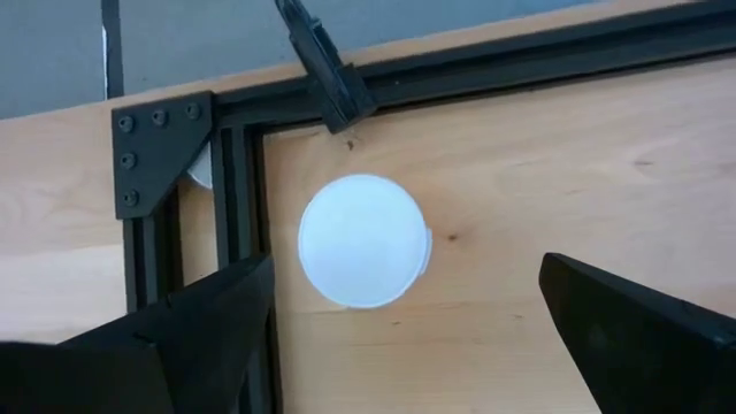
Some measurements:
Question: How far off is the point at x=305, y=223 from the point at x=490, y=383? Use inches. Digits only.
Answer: 4.8

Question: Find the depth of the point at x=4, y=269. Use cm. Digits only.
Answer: 23.7

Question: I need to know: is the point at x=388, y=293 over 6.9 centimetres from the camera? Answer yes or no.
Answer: Yes

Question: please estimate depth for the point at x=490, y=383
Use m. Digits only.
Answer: 0.177

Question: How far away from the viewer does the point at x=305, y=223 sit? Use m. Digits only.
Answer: 0.129

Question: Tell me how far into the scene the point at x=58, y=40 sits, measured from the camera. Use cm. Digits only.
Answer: 80.0

